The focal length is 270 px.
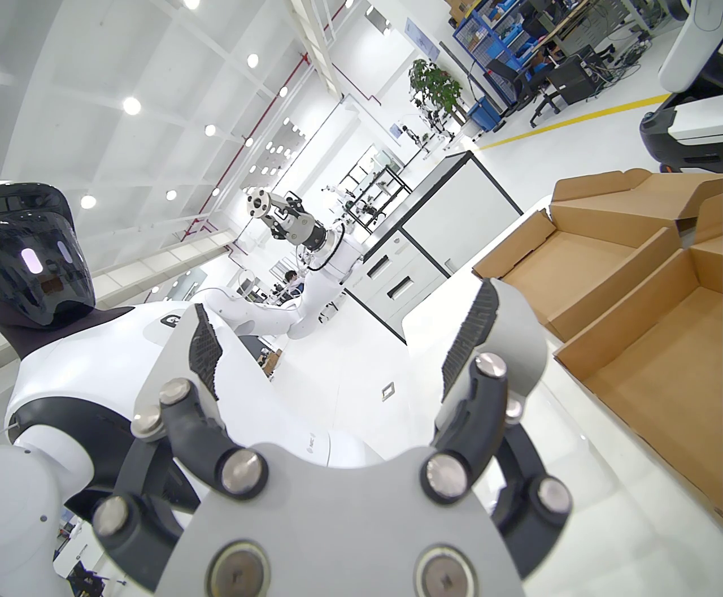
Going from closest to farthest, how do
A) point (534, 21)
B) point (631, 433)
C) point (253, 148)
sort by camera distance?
point (631, 433)
point (534, 21)
point (253, 148)

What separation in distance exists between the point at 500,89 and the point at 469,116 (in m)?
0.540

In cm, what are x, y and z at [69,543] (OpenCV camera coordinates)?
(-273.6, 250.4, 236.0)

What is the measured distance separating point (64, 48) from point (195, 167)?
262.1 centimetres

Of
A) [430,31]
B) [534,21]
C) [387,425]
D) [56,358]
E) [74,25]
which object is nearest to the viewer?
[56,358]

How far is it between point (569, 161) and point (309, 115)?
494.9 centimetres

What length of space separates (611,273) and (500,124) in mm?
5131

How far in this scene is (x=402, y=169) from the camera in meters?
5.332

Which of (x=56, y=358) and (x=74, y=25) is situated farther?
(x=74, y=25)

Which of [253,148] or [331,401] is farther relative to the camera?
[253,148]

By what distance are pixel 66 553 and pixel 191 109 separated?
564.0 cm

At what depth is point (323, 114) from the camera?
5.455m

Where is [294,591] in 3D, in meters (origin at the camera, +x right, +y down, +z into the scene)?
(-0.009, 0.052, 0.044)

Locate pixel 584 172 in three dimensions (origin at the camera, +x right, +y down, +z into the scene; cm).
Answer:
(177.3, -88.0, 186.7)

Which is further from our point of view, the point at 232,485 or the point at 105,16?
the point at 105,16

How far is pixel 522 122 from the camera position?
3.636 m

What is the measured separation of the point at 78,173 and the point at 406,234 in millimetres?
4494

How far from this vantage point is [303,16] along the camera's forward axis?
3957 millimetres

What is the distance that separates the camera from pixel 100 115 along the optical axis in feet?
10.001

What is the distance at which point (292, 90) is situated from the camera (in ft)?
17.266

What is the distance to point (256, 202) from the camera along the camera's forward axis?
0.508 metres

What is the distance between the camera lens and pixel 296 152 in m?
5.636

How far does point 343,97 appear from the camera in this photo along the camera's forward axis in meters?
5.344
